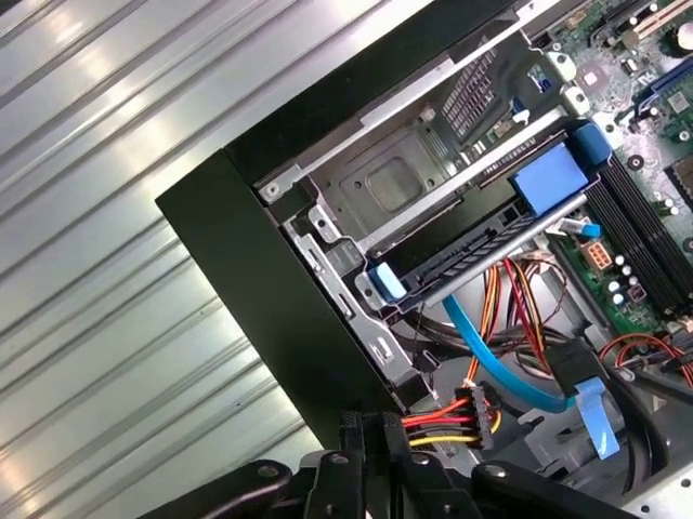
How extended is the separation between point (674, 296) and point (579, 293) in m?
0.065

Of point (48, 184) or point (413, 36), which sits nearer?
point (413, 36)

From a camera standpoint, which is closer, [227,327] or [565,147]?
[565,147]

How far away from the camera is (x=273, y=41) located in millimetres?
343

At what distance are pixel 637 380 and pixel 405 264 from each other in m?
0.225

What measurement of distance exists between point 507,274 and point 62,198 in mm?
356

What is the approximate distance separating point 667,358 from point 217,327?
33.4cm

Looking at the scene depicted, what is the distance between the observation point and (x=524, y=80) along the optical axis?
0.665ft

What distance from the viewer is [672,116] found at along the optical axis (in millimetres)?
319

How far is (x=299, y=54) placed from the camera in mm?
343

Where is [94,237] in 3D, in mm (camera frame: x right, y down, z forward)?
(-207, -23, 349)

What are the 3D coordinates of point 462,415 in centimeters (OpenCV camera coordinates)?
(4.7, 6.2, 17.4)

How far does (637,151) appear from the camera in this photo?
32.1 centimetres

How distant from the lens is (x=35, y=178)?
13.68 inches

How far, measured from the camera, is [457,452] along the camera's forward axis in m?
0.174

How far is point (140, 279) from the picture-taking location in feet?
1.148

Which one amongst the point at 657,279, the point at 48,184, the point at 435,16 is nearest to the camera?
the point at 435,16

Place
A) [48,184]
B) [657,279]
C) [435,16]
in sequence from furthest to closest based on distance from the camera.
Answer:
[48,184]
[657,279]
[435,16]

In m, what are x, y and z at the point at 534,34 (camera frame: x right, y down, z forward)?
(0.141, -0.174, 0.318)

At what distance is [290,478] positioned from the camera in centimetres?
10.3

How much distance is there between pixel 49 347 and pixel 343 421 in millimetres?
322

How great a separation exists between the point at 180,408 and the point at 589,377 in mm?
314

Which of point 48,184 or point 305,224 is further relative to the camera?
point 48,184
